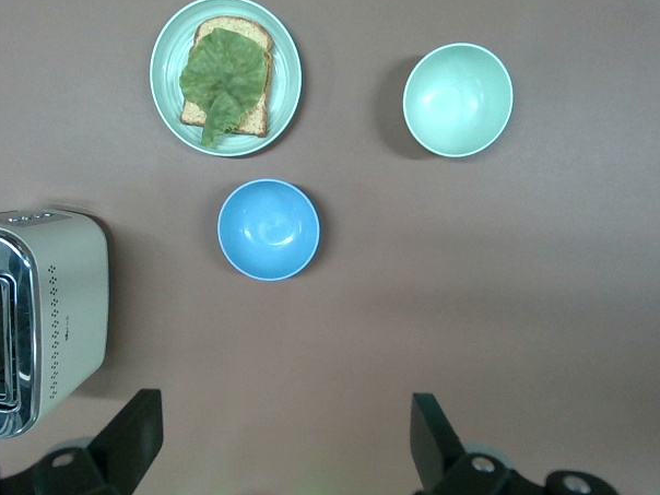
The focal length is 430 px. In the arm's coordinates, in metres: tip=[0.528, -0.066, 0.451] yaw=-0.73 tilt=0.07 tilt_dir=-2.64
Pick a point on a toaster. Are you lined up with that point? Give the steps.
Toaster: at (32, 316)
Spot straight below the gripper: (313, 255)
Error right in the image ≈ -0.305 m
Error up in the image ≈ -0.045 m
Image right, in the arm's axes = (cos(yaw), sin(yaw)) = (cos(-0.73), sin(-0.73)) = (0.745, -0.667)
Image up, in the arm's axes = (-sin(yaw), cos(yaw)) = (0.667, 0.745)
Move = error right × image right + error up × image up = -0.305 × (0.745, -0.667) + (-0.045) × (0.667, 0.745) = (-0.257, 0.170) m
New position = tip + move = (0.528, -0.066) + (-0.257, 0.170) = (0.271, 0.104) m
Length of the move = √((-0.257)² + 0.170²) = 0.308 m
Lined up (within 0.02 m)? 0.308 ≥ 0.02, so no
